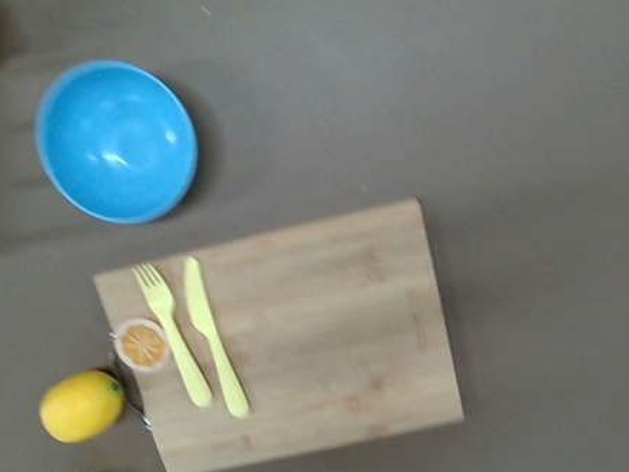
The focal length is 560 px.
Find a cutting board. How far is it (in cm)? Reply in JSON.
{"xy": [326, 303], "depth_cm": 55.3}
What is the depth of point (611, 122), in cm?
51.9
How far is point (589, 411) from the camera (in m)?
0.59
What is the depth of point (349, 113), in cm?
51.9
